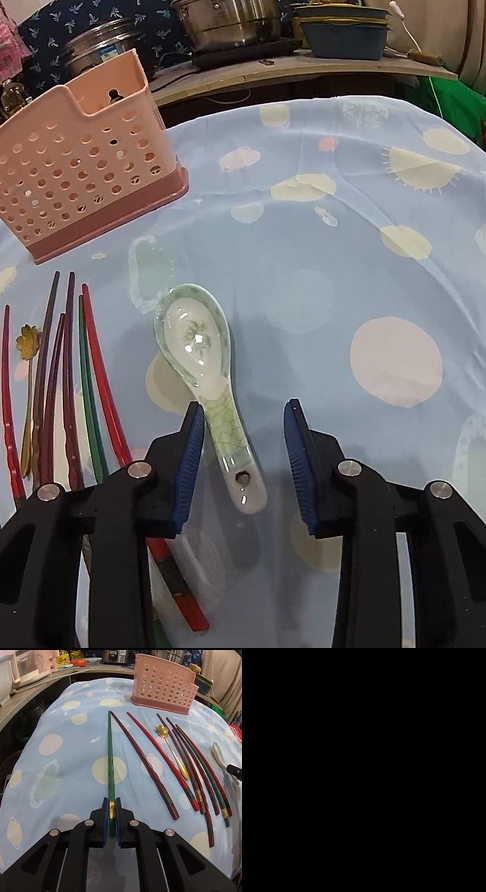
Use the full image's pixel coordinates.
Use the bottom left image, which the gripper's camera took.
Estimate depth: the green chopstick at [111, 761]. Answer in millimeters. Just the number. 160
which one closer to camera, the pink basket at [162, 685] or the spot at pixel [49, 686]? pink basket at [162, 685]
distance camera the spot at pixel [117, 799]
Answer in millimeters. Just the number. 117
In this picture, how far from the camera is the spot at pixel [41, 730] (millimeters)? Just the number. 186
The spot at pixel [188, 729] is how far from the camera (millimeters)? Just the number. 237
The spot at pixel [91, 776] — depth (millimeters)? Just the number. 147
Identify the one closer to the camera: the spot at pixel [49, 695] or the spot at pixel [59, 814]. spot at pixel [59, 814]
